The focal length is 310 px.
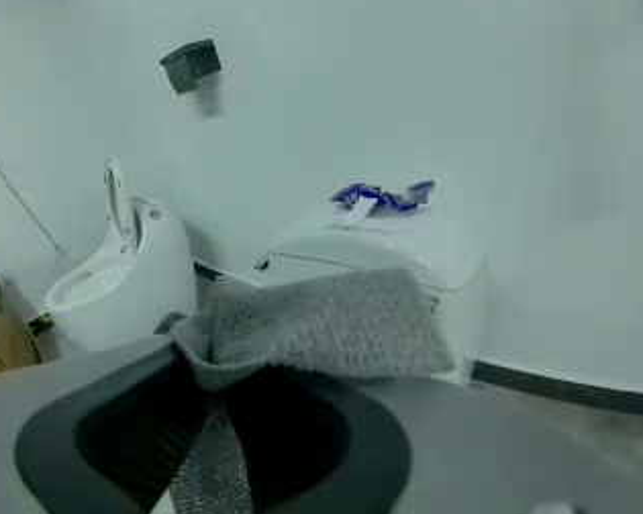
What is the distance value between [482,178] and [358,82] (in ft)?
1.09

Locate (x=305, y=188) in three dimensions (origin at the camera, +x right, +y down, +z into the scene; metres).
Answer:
(-0.043, -0.197, 0.888)

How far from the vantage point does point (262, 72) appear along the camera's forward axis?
2.337ft

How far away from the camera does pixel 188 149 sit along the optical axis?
107.8cm

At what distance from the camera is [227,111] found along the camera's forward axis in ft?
2.82

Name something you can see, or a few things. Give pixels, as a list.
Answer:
- grey cloth [317,329]

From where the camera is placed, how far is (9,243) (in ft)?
3.70

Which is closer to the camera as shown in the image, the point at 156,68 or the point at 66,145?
the point at 156,68

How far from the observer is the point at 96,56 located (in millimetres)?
1044

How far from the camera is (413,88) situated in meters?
0.57

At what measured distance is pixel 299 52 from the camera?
24.87 inches

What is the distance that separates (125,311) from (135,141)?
2.818ft

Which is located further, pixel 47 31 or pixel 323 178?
pixel 47 31

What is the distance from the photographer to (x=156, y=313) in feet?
3.71

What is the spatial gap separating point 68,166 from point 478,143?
1879 mm

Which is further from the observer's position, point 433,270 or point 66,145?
point 66,145

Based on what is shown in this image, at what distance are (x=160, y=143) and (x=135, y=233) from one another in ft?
1.46

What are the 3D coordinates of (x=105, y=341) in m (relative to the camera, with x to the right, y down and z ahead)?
(-0.803, 0.374, 1.013)
